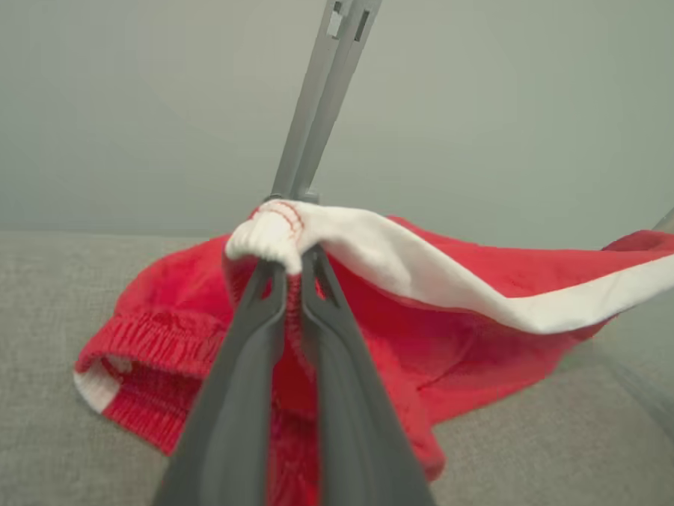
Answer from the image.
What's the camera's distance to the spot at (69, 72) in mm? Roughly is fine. roughly 342 mm
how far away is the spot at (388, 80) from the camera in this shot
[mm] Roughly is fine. roughly 494 mm
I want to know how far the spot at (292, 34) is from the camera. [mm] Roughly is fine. roughly 401 mm
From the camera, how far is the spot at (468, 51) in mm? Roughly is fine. roughly 503 mm
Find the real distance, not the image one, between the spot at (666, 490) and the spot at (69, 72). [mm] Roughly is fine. roughly 582 mm
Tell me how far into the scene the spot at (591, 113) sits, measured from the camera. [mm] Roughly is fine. roughly 649 mm
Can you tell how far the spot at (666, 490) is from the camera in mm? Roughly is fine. roughly 221 mm
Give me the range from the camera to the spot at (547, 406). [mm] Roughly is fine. roughly 237 mm
